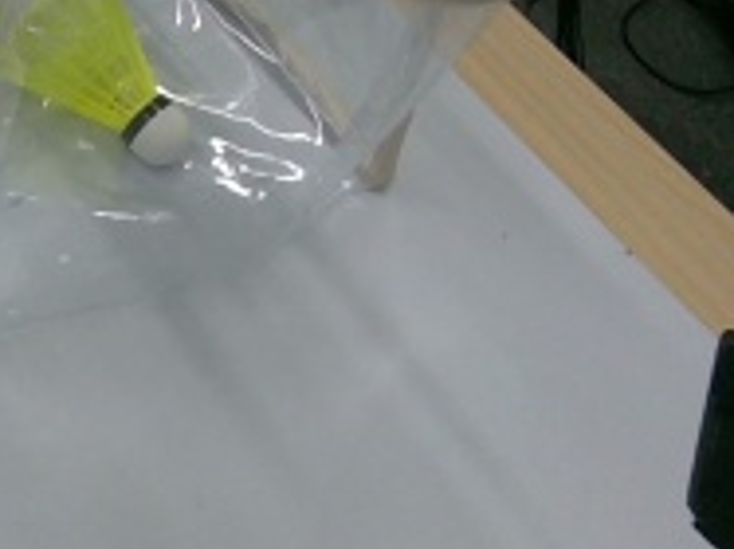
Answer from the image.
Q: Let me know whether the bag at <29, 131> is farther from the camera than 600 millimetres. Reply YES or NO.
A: NO
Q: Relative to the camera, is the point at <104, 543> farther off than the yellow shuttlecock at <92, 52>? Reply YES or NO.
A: NO
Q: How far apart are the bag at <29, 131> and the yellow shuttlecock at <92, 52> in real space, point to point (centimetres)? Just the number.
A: 4.3
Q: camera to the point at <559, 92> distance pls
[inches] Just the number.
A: 19.8
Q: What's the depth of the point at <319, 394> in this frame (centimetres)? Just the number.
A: 32.3
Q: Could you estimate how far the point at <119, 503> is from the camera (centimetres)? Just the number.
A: 27.4
